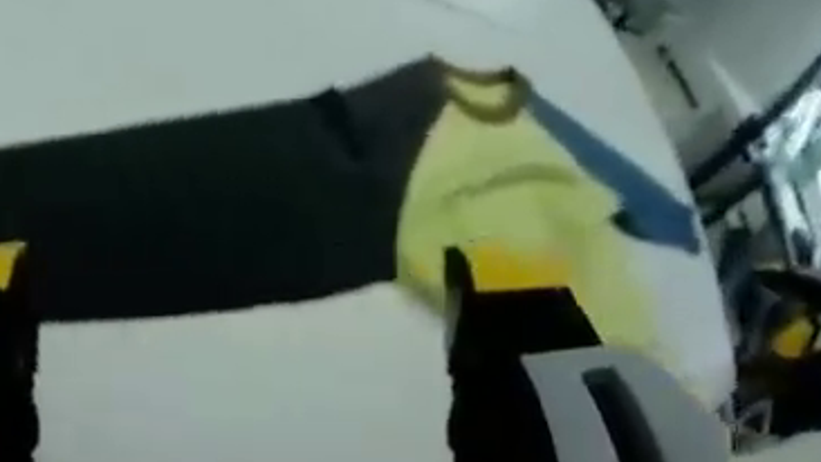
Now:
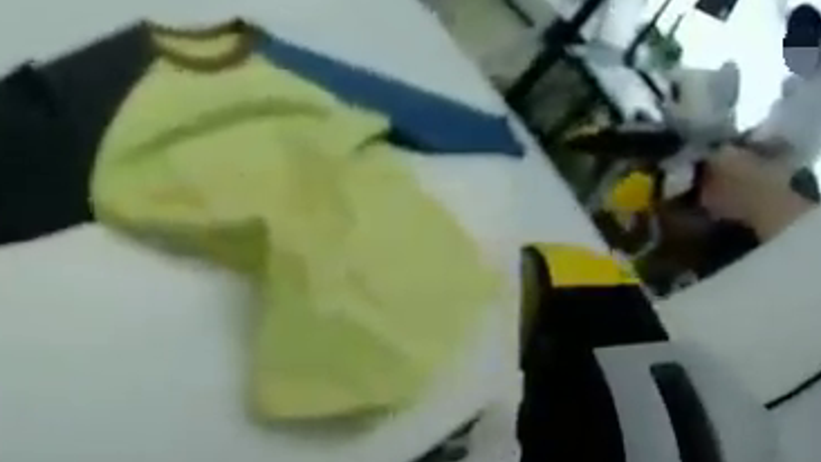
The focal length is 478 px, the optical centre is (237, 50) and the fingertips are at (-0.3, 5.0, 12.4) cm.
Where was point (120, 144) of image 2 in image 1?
[419, 197]
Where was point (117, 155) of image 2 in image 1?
[417, 209]
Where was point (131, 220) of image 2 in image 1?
[428, 285]
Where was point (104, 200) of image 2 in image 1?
[406, 260]
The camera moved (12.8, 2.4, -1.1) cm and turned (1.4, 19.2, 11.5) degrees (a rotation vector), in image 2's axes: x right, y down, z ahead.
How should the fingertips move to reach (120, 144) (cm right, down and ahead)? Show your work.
Match in image 1: (419, 197)
Lens distortion: too large to triangulate
Depth by eye: about 34.3 cm
Right of the camera: about -8.8 cm
Down from the camera: about 7.0 cm
From the fingertips = (right, down, depth) - fingertips = (-8.8, 7.0, 34.3) - (-0.3, 5.0, 12.4) = (-8.5, 2.0, 21.9) cm
Between the fingers? no
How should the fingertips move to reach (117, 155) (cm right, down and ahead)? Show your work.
Match in image 1: (417, 209)
Lens distortion: too large to triangulate
Depth by eye: about 33.4 cm
Right of the camera: about -8.7 cm
Down from the camera: about 7.7 cm
From the fingertips = (right, down, depth) - fingertips = (-8.7, 7.7, 33.4) - (-0.3, 5.0, 12.4) = (-8.4, 2.7, 21.0) cm
Between the fingers? no
